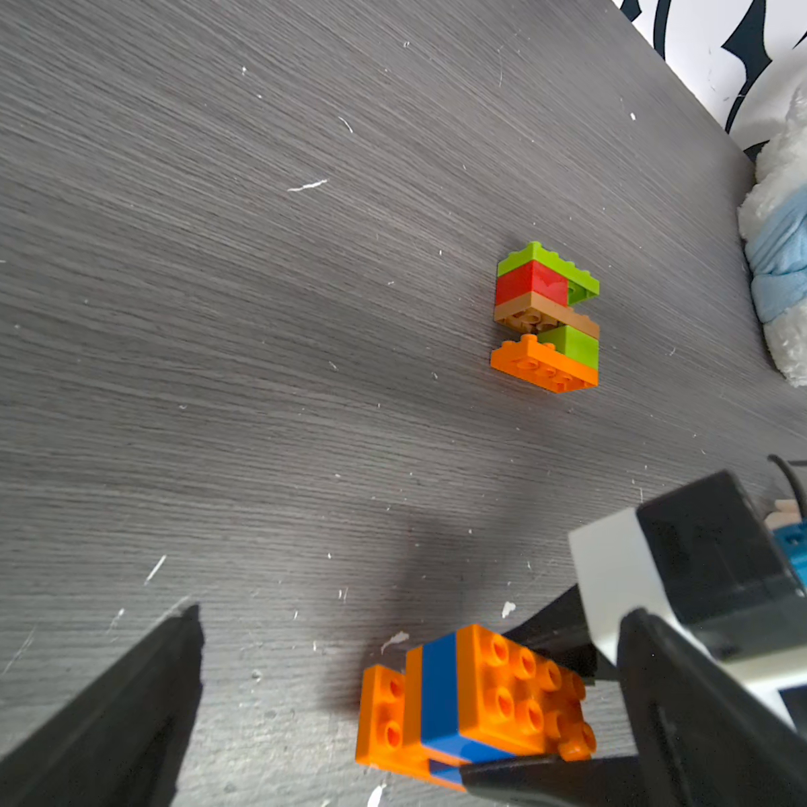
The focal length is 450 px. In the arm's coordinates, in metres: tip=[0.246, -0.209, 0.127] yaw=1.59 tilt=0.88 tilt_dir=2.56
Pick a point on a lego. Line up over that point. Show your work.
Lego: at (528, 360)
Spot straight below the gripper: (249, 572)
Offset right in the picture ≈ 0.145 m
Offset up in the picture ≈ 0.102 m
Picture right, in the arm's axes = (cos(yaw), sin(yaw)) = (cos(1.59), sin(1.59)) = (-0.019, 1.000)
Picture up, in the arm's axes = (-sin(yaw), cos(yaw)) = (-1.000, -0.019)
Move = offset right × picture right + offset up × picture up = 0.145 × (-0.019, 1.000) + 0.102 × (-1.000, -0.019) = (-0.105, 0.143) m
Goal = tip + move = (0.246, -0.209) + (-0.105, 0.143) = (0.141, -0.066) m
Length of the move = √((-0.105)² + 0.143²) = 0.177 m
Lined up before moving (within 0.02 m)? 0.177 ≥ 0.02, so no
